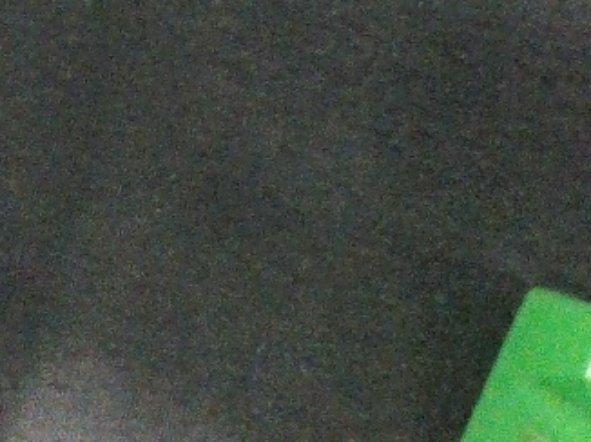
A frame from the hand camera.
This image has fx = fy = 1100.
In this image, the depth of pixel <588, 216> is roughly 13.4cm.
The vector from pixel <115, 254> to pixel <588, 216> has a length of 5.8cm.
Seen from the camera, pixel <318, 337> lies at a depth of 13.5cm.
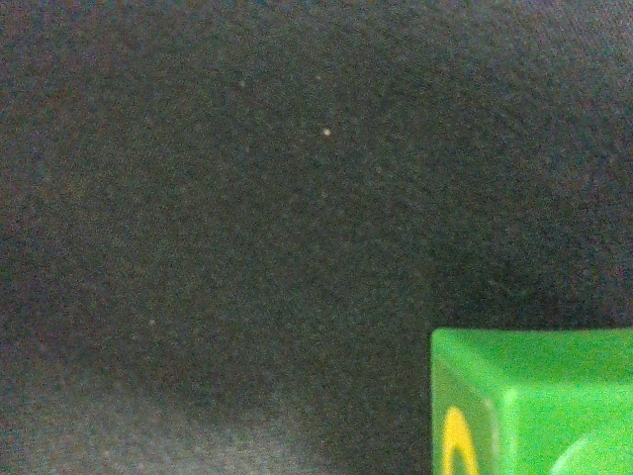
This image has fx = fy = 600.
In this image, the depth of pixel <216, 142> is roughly 9.3cm.
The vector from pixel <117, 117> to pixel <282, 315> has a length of 4.0cm.
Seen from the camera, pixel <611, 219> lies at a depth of 9.1cm.
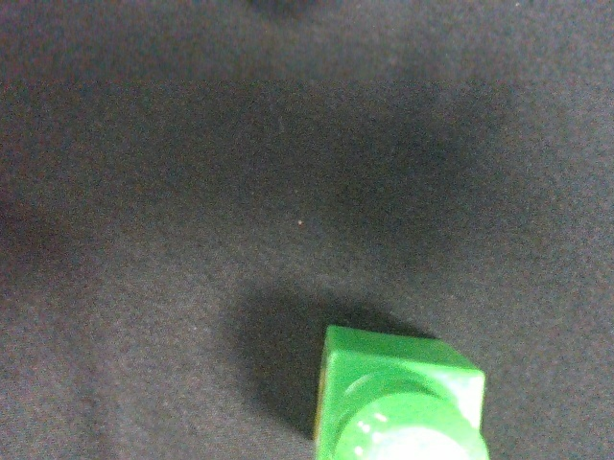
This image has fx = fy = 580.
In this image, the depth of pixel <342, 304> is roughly 15.5cm.
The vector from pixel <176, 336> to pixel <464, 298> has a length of 7.7cm.
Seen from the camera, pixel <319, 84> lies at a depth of 15.6cm.
